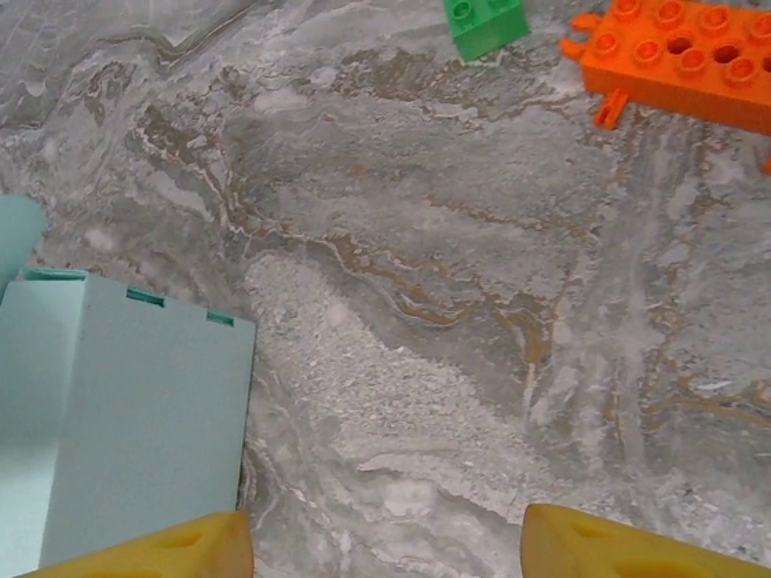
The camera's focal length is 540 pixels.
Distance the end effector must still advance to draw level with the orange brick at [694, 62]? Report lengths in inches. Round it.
6 in
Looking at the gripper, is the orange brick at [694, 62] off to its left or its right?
right
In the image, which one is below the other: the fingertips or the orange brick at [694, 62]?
the fingertips
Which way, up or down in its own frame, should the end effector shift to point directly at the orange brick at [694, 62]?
up
